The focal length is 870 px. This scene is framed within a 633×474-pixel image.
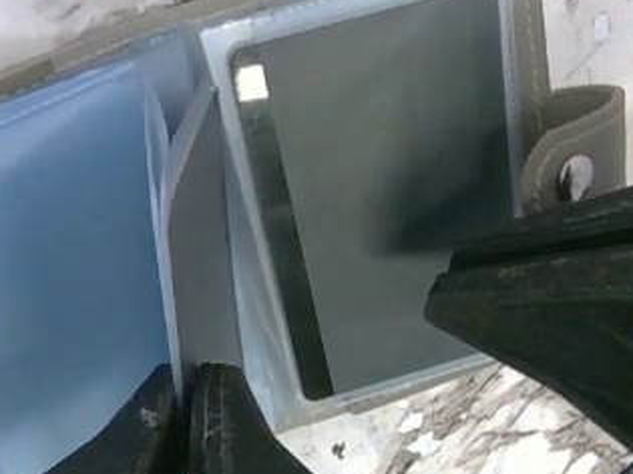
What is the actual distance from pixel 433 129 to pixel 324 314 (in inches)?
1.80

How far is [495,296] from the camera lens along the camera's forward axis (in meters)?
0.158

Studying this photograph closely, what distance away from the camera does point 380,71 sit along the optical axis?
0.579 ft

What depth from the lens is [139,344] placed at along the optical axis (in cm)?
17.1

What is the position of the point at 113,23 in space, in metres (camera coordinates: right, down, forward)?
(-0.038, -0.039, 0.160)

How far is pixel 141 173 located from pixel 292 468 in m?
0.082

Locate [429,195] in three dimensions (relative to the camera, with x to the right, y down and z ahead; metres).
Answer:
(0.023, -0.009, 0.189)

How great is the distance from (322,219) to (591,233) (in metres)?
0.054

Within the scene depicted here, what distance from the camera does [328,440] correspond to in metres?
0.226

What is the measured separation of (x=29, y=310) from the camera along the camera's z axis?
0.158 metres

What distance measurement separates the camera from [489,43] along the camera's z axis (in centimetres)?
18.2

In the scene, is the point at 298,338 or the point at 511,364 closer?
the point at 511,364

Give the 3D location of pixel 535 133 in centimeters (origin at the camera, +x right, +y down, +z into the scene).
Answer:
(4.6, -2.2, 19.3)

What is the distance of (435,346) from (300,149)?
2.25 inches

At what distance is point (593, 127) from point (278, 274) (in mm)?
69

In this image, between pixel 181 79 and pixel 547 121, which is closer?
pixel 181 79

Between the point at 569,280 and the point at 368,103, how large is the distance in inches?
2.17

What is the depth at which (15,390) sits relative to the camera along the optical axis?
162 millimetres

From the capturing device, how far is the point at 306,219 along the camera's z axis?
18.3 cm

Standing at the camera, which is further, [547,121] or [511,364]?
[547,121]

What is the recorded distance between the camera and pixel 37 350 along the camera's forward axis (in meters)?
0.161
